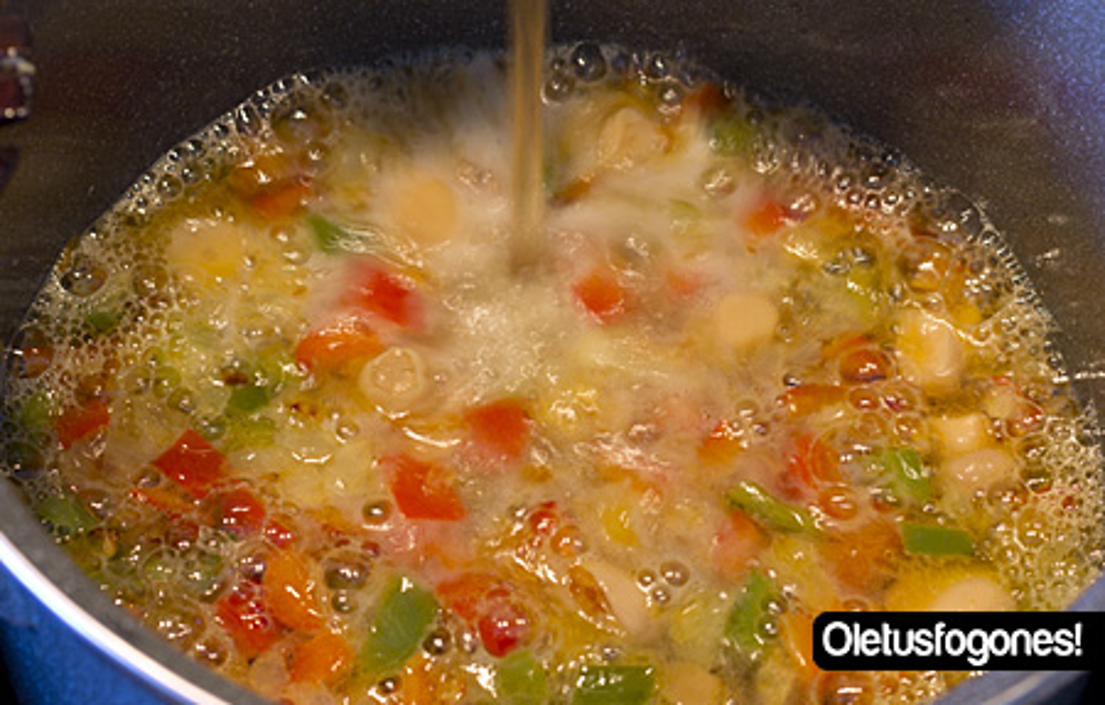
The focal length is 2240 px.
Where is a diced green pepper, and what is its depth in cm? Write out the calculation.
Position in the image: (396, 627)
Edge pixels: (372, 676), (418, 588)
Apparent size = sqrt((418 - 372)^2 + (676 - 588)^2) = 99 px
Real size: about 1.6 cm
Distance from the camera = focal length * real size / apparent size = 2240 * 1.6 / 99 = 36.2 cm
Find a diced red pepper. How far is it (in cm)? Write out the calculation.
Position in the image: (337, 345)
Edge pixels: (295, 357), (376, 337)
Apparent size = sqrt((376 - 295)^2 + (357 - 337)^2) = 83 px
Real size: about 1.5 cm
Distance from the camera = focal length * real size / apparent size = 2240 * 1.5 / 83 = 40.5 cm
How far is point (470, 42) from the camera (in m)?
0.443
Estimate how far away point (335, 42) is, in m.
0.436
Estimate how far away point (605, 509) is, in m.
0.380
